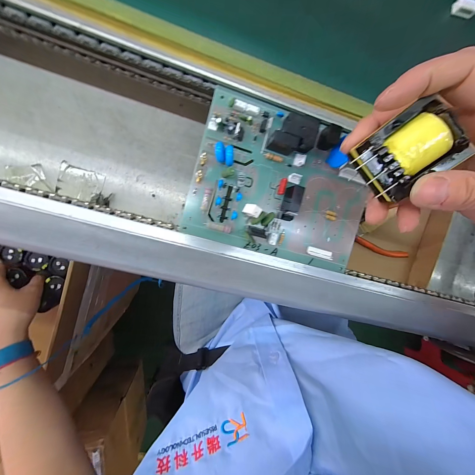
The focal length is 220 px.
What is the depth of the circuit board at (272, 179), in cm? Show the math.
Opposite edges: (197, 156), (366, 200)
Real span ≈ 17.3 cm
Apparent span = √((366 - 197)² + (200 - 156)²) = 175 px
Depth = focal length · real span / apparent span = 220 · 17.3 / 175 = 21.7 cm
